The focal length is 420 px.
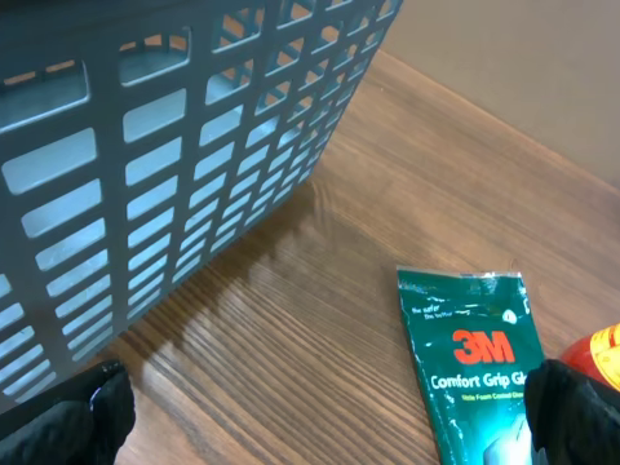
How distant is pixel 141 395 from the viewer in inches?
11.30

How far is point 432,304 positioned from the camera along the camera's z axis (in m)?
0.375

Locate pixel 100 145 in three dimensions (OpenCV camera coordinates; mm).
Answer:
(-72, -30, 149)

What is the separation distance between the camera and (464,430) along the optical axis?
1.025 feet

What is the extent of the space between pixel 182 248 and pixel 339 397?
160 mm

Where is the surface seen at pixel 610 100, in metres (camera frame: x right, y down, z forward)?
(0.425, -0.187, 0.562)

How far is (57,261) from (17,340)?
0.237 feet

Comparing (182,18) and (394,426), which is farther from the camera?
(394,426)

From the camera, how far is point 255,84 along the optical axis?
7.95 inches

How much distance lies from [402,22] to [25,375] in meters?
0.655

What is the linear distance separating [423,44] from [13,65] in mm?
653

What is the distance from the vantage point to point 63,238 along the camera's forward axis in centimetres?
17.1

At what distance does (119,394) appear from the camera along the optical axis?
0.094 meters

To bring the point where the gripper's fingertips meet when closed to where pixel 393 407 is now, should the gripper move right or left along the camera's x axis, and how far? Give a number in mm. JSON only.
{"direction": "right", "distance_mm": 60}

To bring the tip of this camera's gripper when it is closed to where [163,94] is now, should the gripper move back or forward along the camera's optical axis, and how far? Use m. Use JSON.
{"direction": "forward", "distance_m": 0.061}

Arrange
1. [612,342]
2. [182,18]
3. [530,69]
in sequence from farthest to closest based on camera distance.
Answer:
[530,69]
[612,342]
[182,18]

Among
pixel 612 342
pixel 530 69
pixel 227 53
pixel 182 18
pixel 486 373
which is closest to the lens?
pixel 182 18

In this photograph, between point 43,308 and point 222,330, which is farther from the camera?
point 222,330

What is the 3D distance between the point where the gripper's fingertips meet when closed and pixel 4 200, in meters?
0.115

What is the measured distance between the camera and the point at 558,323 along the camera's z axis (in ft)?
1.374

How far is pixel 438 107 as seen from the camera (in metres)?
0.622

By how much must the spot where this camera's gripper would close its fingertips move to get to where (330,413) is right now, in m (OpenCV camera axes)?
(0.010, 0.101, 0.214)

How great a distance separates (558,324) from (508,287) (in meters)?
0.079

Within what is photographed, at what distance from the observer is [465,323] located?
36.9 centimetres

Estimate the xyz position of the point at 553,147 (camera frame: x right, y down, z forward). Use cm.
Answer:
(38.8, -13.5, 64.1)

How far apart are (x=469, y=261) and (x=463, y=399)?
0.162 m

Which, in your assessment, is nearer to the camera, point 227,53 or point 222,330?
point 227,53
